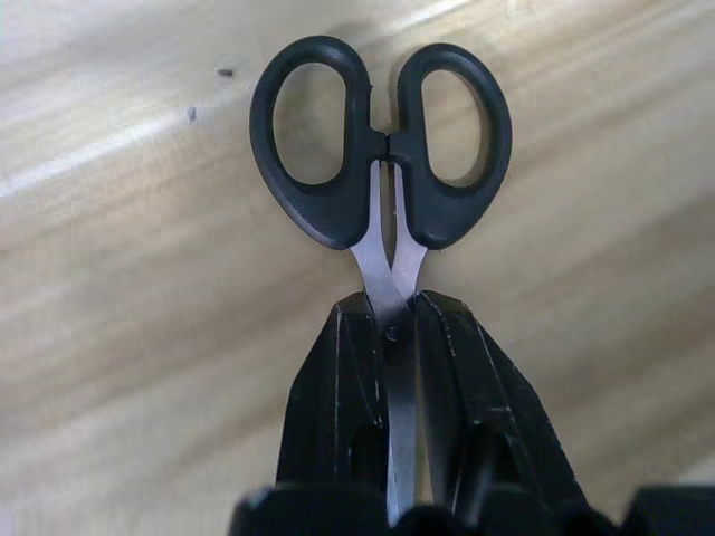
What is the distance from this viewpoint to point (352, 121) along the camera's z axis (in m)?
0.104

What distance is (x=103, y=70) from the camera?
0.113 metres

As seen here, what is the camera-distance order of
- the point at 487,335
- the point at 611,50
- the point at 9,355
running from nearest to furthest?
the point at 487,335 < the point at 9,355 < the point at 611,50

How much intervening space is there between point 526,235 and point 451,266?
0.022 m

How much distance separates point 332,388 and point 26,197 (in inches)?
3.74

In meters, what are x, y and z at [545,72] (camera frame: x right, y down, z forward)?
(0.052, -0.055, 0.122)

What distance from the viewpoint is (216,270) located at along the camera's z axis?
4.33 inches

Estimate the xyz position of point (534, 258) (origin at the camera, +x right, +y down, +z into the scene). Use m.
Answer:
(0.047, -0.003, 0.116)

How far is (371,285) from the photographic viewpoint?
10.1cm

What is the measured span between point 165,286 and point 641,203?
128 millimetres

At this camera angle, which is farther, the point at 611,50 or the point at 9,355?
the point at 611,50

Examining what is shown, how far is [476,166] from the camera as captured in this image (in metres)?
0.118

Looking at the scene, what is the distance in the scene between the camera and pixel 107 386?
10.5 cm

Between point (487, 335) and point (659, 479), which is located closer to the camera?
point (487, 335)

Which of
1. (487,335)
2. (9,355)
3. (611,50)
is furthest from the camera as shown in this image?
(611,50)

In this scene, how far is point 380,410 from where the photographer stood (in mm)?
66

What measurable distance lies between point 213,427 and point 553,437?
7.8cm

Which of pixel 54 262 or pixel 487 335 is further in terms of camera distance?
pixel 54 262

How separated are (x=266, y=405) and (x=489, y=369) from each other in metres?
0.059

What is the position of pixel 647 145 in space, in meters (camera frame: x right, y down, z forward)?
(0.081, -0.035, 0.122)

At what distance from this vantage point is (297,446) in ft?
0.205

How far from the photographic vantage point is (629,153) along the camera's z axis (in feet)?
0.398

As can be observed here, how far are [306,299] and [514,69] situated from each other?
0.085 m
